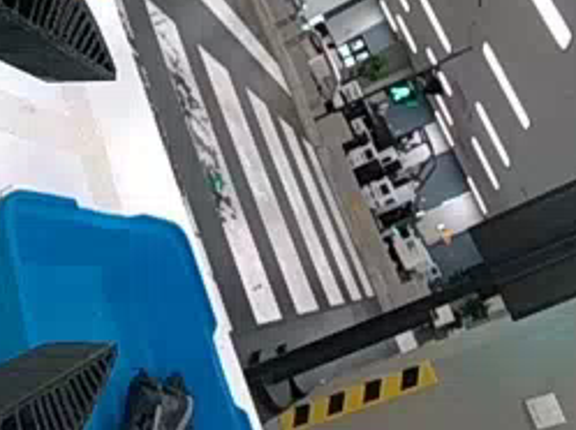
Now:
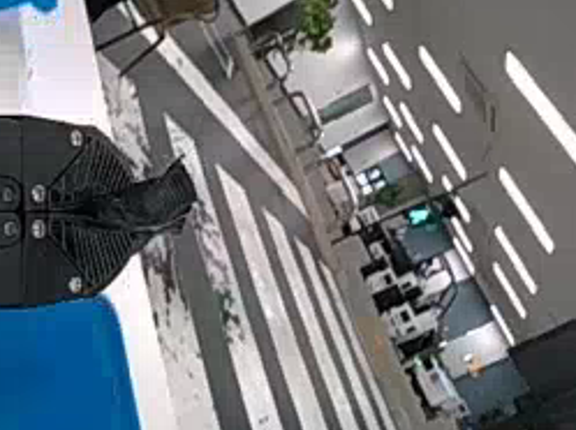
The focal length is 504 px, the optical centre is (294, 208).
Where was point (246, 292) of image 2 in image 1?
[234, 172]
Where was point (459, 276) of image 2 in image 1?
[438, 148]
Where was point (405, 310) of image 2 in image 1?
[385, 184]
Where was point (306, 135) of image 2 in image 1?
[287, 4]
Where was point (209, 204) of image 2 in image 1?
[195, 89]
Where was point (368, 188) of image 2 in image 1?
[351, 60]
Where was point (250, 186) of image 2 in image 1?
[232, 65]
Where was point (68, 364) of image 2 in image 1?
[161, 268]
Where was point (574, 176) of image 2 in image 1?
[554, 54]
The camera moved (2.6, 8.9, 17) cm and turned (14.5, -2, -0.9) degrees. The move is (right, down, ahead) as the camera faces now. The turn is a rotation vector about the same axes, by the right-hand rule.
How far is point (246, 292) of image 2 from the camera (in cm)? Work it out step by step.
In image 1: (234, 172)
Lens distortion: small
With the camera's turn undone = (234, 172) rotated by (-14.5, 2, 0.9) degrees = (251, 300)
Disparity in y = 300 − 292 = 8 px, too small to triangulate
Estimated depth ≈ 326.4 cm
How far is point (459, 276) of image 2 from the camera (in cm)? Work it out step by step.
In image 1: (438, 148)
Lens distortion: small
With the camera's turn undone = (438, 148) rotated by (-14.5, 2, 0.9) degrees = (458, 279)
Disparity in y = 279 − 276 = 3 px, too small to triangulate
Estimated depth ≈ 973.7 cm
